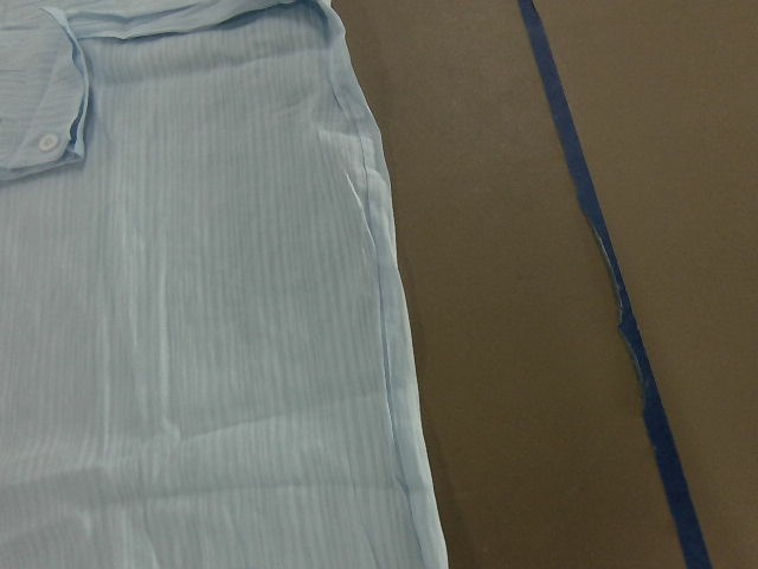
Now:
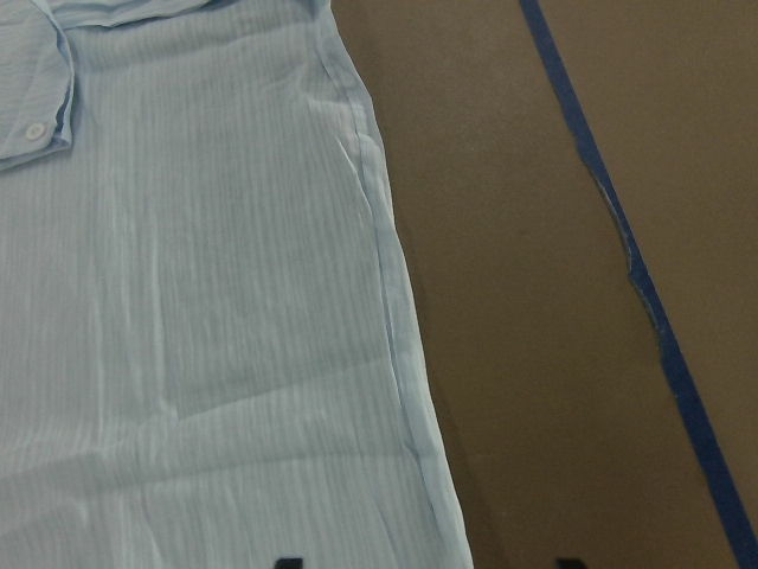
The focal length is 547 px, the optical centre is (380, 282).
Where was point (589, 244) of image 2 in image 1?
[582, 294]
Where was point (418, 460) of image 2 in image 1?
[408, 495]
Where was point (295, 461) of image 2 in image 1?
[291, 488]
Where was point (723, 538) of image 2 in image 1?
out of view
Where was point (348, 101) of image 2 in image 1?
[358, 133]
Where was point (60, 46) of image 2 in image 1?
[75, 58]
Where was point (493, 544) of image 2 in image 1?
out of view
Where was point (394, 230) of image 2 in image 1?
[397, 268]
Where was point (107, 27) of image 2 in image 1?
[122, 40]
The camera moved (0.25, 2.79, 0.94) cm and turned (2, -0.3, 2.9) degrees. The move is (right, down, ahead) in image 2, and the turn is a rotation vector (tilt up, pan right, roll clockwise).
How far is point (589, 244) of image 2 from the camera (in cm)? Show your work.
Match in image 1: (582, 294)
Lens distortion: small
Corrected for the turn = (582, 294) rotated by (-2, 0.3, -2.9) degrees = (586, 303)
Parallax in y = 303 − 244 = 59 px
Pixels from centre = 303 − 282 = 21 px
Depth = (focal length × move down − pixels from centre × move ahead) / parallax = (547 × 2.79 − 21 × 0.94) / 59 = (1526.13 − 19.74) / 59 = 1506.39 / 59 = 25.5 cm
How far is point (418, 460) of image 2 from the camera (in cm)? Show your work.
Match in image 1: (408, 495)
Lens distortion: small
Corrected for the turn = (408, 495) rotated by (-2, 0.3, -2.9) degrees = (423, 516)
Parallax in y = 516 − 460 = 56 px
Pixels from centre = 516 − 282 = 234 px
Depth = (focal length × move down − pixels from centre × move ahead) / parallax = (547 × 2.79 − 234 × 0.94) / 56 = (1526.13 − 219.96) / 56 = 1306.17 / 56 = 23.3 cm
